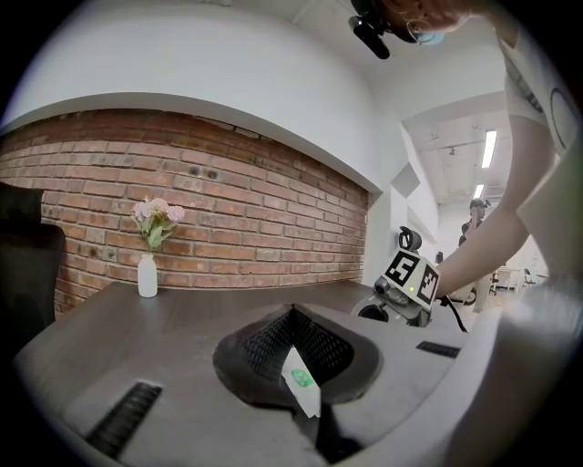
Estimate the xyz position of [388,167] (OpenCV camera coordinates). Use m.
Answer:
(0.750, -0.511, 0.874)

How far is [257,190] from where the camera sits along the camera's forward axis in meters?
0.580

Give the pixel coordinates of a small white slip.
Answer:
(301, 381)

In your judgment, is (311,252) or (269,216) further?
(311,252)

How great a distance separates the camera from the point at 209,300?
1.286 feet

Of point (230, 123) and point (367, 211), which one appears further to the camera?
point (367, 211)

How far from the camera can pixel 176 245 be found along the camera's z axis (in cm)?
41.7

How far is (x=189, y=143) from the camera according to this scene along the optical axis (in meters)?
0.422

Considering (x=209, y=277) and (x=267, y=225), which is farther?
(x=267, y=225)

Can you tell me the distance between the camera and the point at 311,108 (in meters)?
0.564

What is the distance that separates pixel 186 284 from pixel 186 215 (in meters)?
0.259

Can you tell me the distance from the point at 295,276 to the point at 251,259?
9.70 inches

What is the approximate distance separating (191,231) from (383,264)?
113.9 cm

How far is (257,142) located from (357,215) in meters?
0.814

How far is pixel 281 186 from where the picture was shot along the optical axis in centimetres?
64.2

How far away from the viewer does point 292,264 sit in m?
0.672

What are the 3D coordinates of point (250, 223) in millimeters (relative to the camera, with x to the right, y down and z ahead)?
(-175, -40, 565)

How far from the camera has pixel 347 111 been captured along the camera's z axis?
0.736 meters
